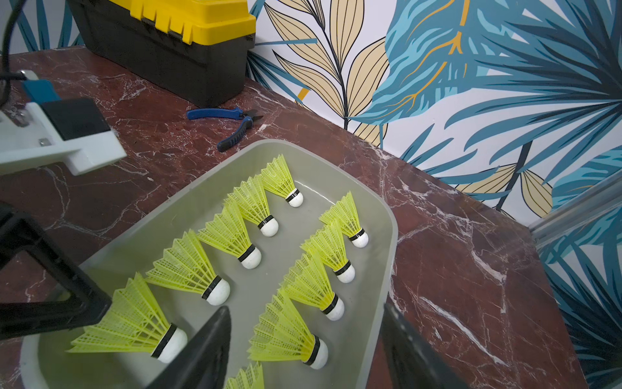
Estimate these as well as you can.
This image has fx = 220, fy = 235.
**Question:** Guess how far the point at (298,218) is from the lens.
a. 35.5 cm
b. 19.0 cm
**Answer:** a. 35.5 cm

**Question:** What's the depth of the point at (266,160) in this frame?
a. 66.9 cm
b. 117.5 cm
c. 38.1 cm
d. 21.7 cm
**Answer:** c. 38.1 cm

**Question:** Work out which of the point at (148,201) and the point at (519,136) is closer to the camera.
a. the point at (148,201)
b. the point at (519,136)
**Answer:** a. the point at (148,201)

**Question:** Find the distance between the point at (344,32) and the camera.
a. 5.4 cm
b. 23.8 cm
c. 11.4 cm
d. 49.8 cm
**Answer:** d. 49.8 cm

